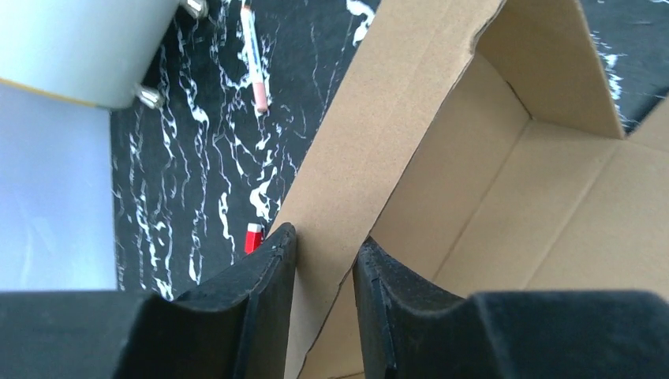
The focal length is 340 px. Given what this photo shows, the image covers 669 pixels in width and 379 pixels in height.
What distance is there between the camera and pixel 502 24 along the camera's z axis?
0.159 m

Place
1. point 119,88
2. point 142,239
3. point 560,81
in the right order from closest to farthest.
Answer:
point 560,81 → point 119,88 → point 142,239

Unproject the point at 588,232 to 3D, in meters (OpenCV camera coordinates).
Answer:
(0.177, 0.027, 0.230)

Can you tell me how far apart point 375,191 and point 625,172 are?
0.208 m

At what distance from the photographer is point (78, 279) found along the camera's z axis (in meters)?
0.454

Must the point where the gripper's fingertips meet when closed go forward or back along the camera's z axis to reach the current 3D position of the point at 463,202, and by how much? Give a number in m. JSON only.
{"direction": "forward", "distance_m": 0.097}

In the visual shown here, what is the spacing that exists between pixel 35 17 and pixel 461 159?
1.145ft

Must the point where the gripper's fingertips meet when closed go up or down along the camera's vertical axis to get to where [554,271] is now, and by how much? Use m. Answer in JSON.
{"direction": "down", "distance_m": 0.037}

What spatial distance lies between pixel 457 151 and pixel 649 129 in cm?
13.0

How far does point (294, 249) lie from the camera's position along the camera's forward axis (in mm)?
130

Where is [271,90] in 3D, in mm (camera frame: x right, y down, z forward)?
(-61, -111, 369)

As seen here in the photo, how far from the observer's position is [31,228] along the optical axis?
16.51 inches

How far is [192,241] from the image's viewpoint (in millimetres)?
411

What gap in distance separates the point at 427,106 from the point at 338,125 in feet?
0.126

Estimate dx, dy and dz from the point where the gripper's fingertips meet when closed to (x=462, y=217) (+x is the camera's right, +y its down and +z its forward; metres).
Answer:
(0.103, 0.001, 0.106)

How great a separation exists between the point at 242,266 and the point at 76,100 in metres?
0.341

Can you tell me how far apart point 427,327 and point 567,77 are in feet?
0.644

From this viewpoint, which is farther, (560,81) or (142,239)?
(142,239)

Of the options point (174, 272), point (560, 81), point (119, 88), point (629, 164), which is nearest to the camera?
point (560, 81)

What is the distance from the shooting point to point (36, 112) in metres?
0.436

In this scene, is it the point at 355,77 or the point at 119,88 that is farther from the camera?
the point at 119,88

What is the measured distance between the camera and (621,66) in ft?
0.787

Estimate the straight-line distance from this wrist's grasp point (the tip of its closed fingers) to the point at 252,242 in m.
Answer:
0.227

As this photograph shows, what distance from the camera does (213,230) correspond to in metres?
0.398

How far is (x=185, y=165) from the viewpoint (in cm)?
42.1

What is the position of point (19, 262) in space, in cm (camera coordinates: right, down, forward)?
(-37.1, 8.4, 40.4)
